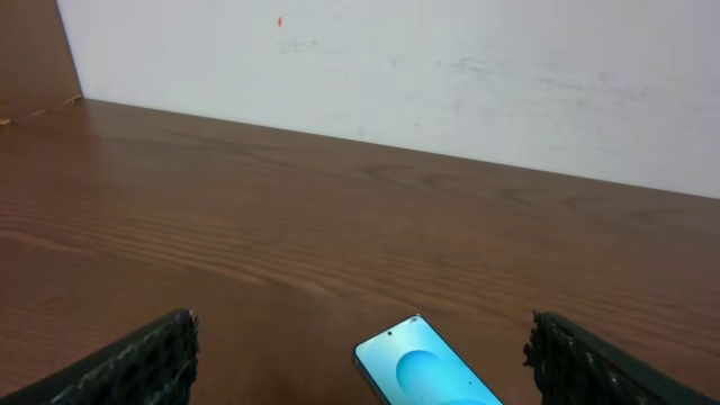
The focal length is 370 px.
I want to know how far the white wall @ (451, 78) is from the camera.
A: 1123 millimetres
B: 4651 millimetres
C: 552 millimetres
D: 2286 millimetres
=> C
What's the camera's distance to the point at (251, 295)?
A: 1012 millimetres
B: 309 millimetres
C: 171 millimetres
D: 559 millimetres
=> B
What's the depth to the point at (216, 377)?
A: 121 millimetres
B: 245 millimetres
=> B
